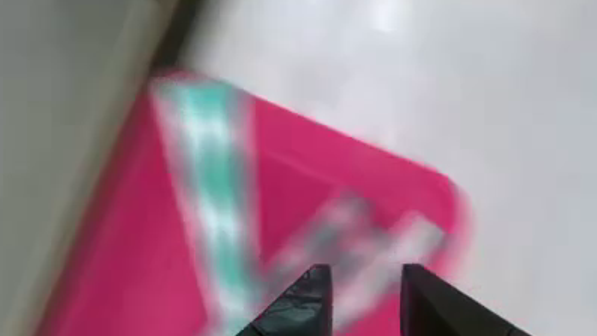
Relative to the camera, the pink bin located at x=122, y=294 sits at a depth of 22.6 cm.
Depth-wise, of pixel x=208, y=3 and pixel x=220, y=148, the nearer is pixel x=220, y=148.
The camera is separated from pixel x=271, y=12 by 25.8 cm.
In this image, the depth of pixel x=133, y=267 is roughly 22.9 cm.
